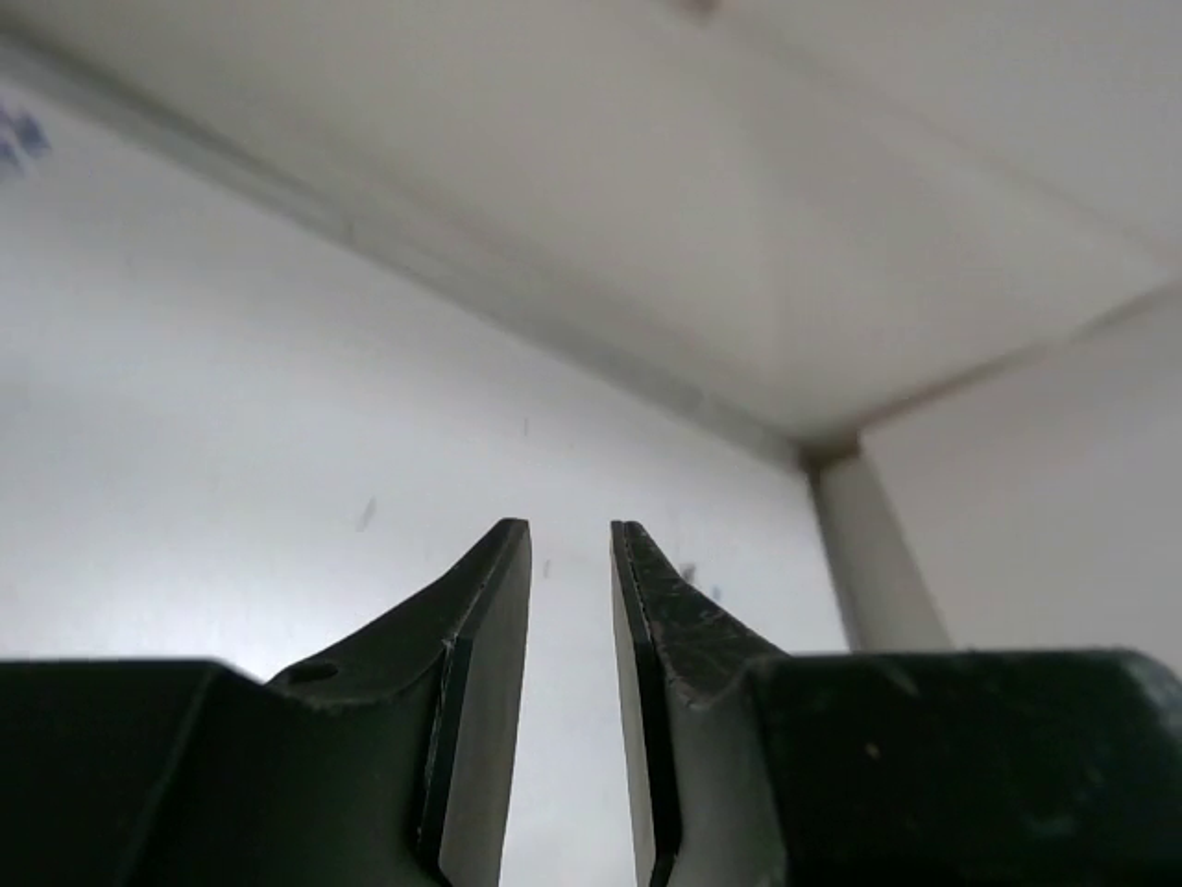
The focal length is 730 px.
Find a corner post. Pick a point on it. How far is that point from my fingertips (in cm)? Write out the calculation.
Where the fingertips would meet: at (567, 533), depth: about 14.9 cm
Corner post: at (883, 553), depth: about 82.3 cm
Ahead = object depth - fingertip depth = 82.3 - 14.9 = 67.4 cm
Right of the fingertips: about 33.4 cm
Down from the fingertips: about 9.7 cm
Total distance = sqrt(ahead^2 + right^2 + down^2) = sqrt(67.4^2 + 33.4^2 + 9.7^2) = 75.8 cm
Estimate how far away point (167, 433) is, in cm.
36.5
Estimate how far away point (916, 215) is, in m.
0.554
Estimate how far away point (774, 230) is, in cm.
56.0
